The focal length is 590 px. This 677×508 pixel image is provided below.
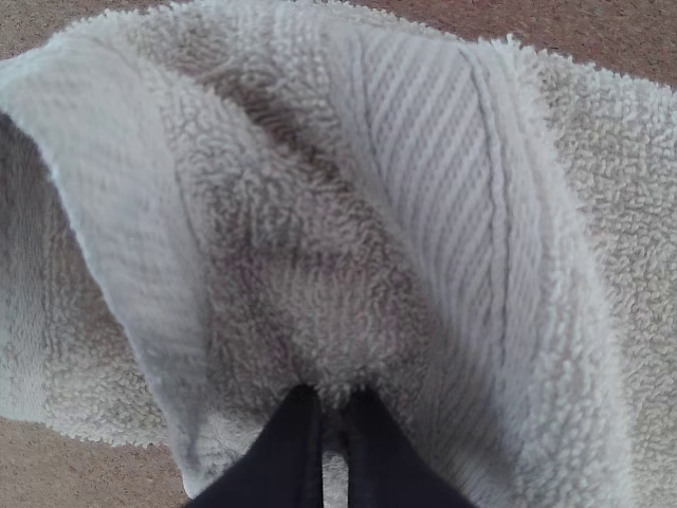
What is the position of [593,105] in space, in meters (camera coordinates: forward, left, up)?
(0.117, -0.056, 0.037)

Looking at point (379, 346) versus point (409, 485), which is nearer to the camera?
point (409, 485)

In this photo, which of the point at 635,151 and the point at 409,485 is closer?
the point at 409,485

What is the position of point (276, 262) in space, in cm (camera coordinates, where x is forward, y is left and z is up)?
(11.7, 1.4, 0.1)

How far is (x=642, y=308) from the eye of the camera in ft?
0.397

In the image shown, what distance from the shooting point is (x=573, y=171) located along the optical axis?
4.68 inches

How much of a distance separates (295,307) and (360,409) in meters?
0.040

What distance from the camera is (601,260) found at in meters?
0.121

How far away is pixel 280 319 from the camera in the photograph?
0.119 m

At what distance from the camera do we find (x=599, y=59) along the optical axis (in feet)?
0.377

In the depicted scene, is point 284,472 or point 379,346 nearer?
point 284,472

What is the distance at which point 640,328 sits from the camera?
4.78 inches

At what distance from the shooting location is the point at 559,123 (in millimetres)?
117

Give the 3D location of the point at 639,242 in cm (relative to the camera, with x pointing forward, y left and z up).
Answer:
(12.0, -6.8, 0.6)

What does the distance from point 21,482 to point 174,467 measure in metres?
0.063

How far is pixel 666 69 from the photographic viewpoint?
113 millimetres

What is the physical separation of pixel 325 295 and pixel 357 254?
0.011 metres

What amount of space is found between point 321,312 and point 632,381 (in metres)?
0.076

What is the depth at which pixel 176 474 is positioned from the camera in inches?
5.52

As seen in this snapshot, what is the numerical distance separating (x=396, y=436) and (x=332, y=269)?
2.03 inches

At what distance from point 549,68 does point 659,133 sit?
32mm
